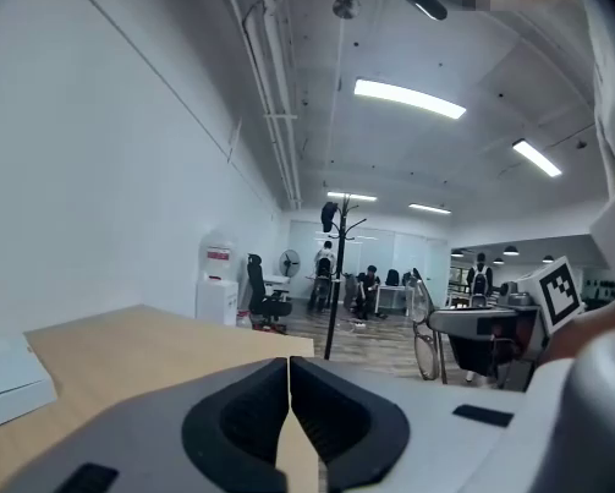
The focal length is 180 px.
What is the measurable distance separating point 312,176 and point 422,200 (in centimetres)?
327.5

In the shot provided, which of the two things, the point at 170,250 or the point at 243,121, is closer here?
the point at 170,250

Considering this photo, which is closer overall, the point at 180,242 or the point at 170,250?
the point at 170,250

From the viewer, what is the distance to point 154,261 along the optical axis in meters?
0.918

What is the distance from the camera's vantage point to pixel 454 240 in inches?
182.50

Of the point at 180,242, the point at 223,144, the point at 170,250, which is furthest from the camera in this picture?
the point at 223,144

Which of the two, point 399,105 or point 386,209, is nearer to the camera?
point 399,105

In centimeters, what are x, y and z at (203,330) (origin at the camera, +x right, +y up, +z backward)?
(-45.9, -37.5, -68.6)

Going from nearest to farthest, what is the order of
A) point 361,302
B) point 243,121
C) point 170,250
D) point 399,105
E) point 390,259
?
point 170,250 → point 243,121 → point 399,105 → point 361,302 → point 390,259

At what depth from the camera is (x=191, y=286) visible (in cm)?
132.5

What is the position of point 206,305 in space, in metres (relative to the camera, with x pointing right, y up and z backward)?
(-0.872, -0.504, -1.386)

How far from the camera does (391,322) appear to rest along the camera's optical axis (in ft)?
12.238

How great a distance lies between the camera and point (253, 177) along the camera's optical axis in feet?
8.895

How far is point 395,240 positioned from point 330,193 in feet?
7.177

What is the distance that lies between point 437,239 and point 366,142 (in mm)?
3295

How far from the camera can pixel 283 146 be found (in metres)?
2.550

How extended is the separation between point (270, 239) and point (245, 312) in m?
2.546

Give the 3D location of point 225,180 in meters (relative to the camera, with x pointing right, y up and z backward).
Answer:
(-0.870, 0.734, -1.826)

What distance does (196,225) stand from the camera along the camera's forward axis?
1368 mm

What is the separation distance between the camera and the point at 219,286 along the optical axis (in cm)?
140.7

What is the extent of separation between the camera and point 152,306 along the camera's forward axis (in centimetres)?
88.0

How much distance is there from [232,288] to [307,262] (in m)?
3.422

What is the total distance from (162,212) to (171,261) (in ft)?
1.153
